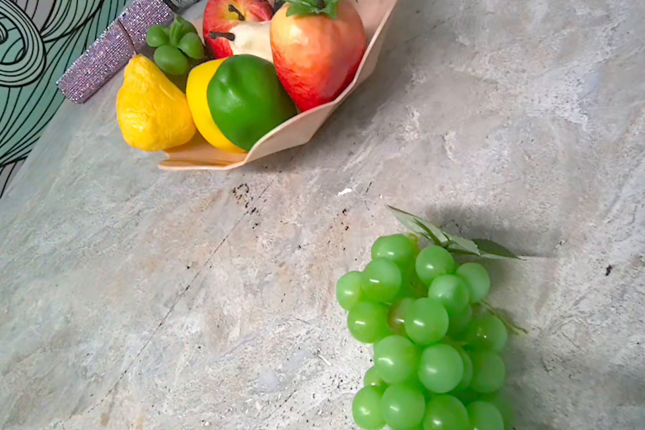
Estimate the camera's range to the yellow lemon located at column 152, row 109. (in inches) 12.5
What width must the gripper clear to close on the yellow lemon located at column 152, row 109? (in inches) 1.8
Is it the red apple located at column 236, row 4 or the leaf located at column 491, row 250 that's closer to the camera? leaf
